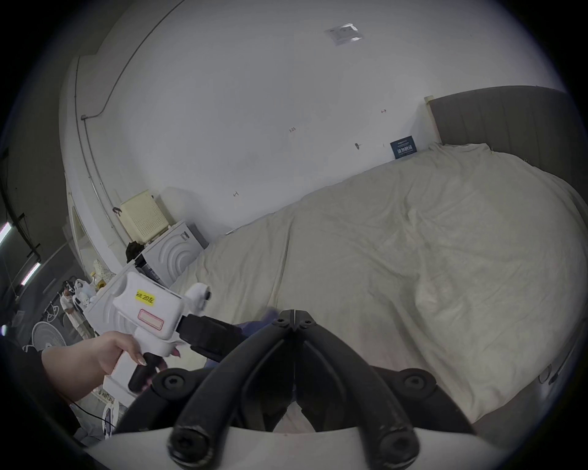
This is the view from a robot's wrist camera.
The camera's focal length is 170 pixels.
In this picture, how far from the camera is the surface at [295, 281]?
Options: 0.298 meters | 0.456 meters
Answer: 0.456 meters
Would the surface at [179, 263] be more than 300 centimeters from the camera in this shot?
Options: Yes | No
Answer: No
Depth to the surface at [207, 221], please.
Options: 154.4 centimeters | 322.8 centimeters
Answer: 154.4 centimeters
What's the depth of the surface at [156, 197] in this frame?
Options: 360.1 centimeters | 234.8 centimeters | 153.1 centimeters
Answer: 153.1 centimeters
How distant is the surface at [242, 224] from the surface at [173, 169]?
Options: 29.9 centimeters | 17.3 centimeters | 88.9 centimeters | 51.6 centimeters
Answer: 88.9 centimeters
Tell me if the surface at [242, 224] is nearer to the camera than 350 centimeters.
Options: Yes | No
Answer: Yes
